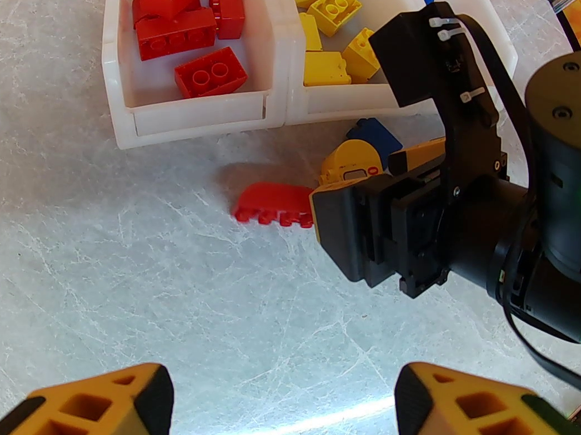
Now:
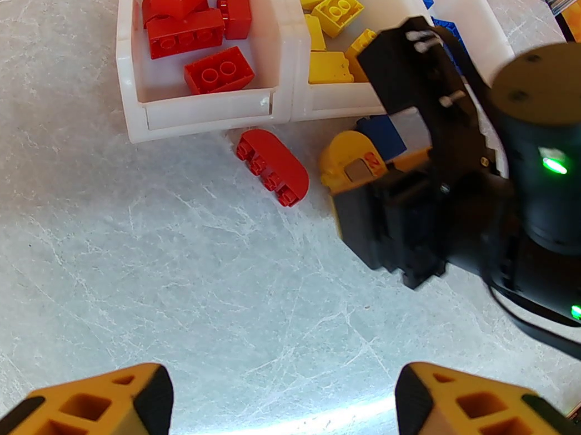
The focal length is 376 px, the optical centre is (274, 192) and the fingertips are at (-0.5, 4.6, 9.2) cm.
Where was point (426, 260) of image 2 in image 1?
[428, 267]
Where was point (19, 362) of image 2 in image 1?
[11, 372]
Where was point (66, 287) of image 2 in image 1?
[57, 297]
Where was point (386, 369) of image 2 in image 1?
[384, 379]
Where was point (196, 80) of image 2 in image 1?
[187, 83]
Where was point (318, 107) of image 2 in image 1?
[313, 111]
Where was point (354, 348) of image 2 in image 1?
[350, 358]
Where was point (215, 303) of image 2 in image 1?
[208, 314]
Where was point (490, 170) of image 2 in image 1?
[499, 174]
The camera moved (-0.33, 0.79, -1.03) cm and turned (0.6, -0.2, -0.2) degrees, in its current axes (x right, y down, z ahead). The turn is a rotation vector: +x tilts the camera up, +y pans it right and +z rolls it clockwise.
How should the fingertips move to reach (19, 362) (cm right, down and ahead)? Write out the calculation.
Same point in image 1: (11, 372)
Lens distortion: too large to triangulate
Estimated depth: about 21.8 cm
Right of the camera: about -20.6 cm
Down from the camera: about 13.7 cm
Offset = (right, down, depth) - fingertips = (-20.6, 13.7, 21.8) - (-0.5, 4.6, 9.2) = (-20.1, 9.1, 12.6) cm
Between the fingers? no
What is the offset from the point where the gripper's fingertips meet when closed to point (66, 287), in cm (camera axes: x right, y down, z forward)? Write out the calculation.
Same point in image 1: (57, 297)
Lens distortion: too large to triangulate
Estimated depth: about 24.4 cm
Right of the camera: about -15.8 cm
Down from the camera: about 7.2 cm
Offset = (right, down, depth) - fingertips = (-15.8, 7.2, 24.4) - (-0.5, 4.6, 9.2) = (-15.3, 2.6, 15.2) cm
Between the fingers? no
